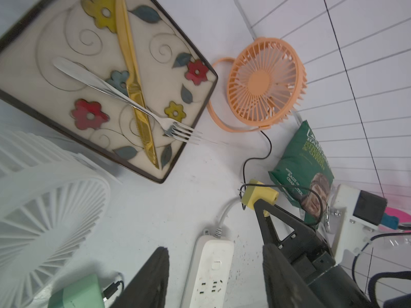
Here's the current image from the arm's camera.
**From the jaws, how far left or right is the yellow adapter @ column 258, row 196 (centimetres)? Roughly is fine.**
right by 7 centimeters

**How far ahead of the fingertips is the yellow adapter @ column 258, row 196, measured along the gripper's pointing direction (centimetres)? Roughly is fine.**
13 centimeters

